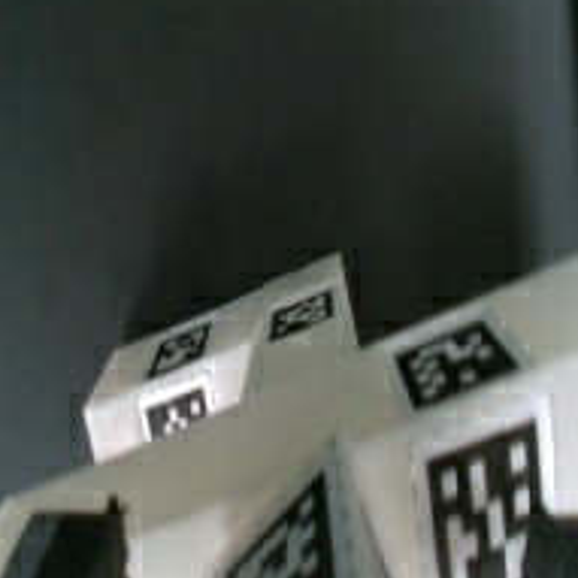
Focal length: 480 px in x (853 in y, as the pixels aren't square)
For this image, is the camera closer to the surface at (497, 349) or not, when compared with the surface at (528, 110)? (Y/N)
Y
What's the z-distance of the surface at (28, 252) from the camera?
~20.2 cm
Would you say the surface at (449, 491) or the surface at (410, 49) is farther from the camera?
The surface at (410, 49)
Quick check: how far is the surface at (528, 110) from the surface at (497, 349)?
~10.9 cm
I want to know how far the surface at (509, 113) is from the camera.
~18.9 cm
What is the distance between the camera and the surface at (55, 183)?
~19.7 cm
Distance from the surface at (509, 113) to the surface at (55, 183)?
~18.3 cm
